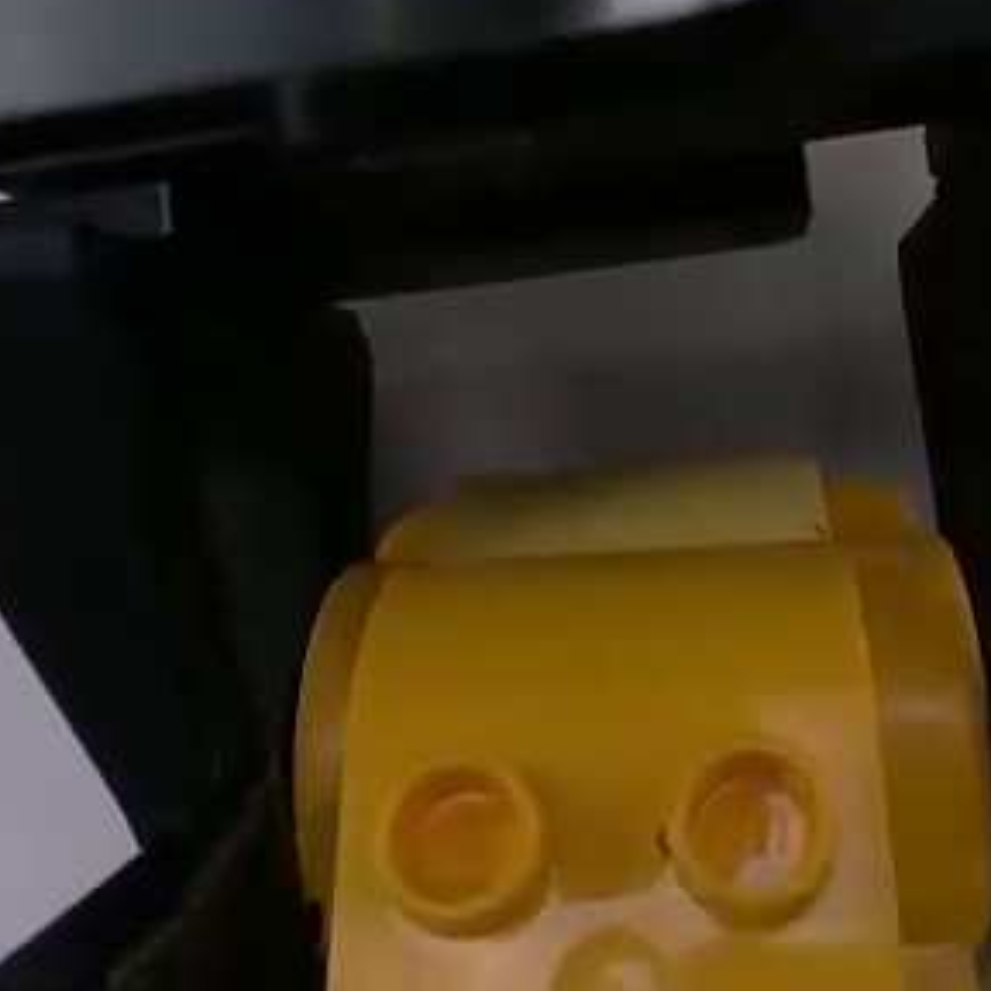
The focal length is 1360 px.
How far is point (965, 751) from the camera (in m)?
0.091
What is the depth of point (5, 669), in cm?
14.5
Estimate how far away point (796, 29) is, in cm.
8.8
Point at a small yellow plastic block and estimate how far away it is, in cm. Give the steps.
Position in the image: (645, 769)
Endpoints: (303, 848), (990, 806)
Apparent size = √((990 - 303)² + (848 - 806)²) = 688 px
Real size ≈ 4.6 cm
Distance = focal length × real size / apparent size = 1360 × 4.6 / 688 = 9.1 cm
